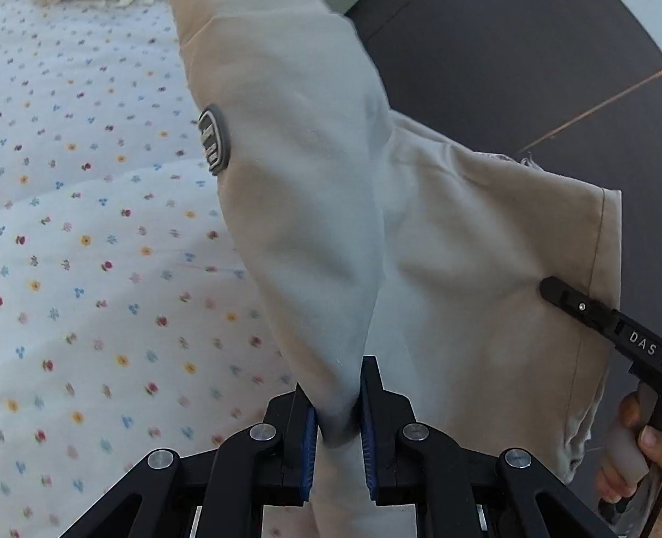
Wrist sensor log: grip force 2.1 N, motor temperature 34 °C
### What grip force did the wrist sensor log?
2.1 N

### Estimate, in the real 3D scene, the distance from the beige garment near (311, 206) to pixel (143, 95). In centimeters, please.
26.9 cm

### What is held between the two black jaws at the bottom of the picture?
a piece of beige cloth

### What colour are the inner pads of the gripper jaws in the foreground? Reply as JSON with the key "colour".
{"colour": "blue"}

### What's the distance from my viewpoint to the beige garment near (311, 206) in centimeters?
9.8 cm

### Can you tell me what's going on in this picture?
A black gripper pinches a beige piece of clothing beside a white fabric with a small colourful pattern, while a second, hand-held black tool grips the garment's edge on the right.

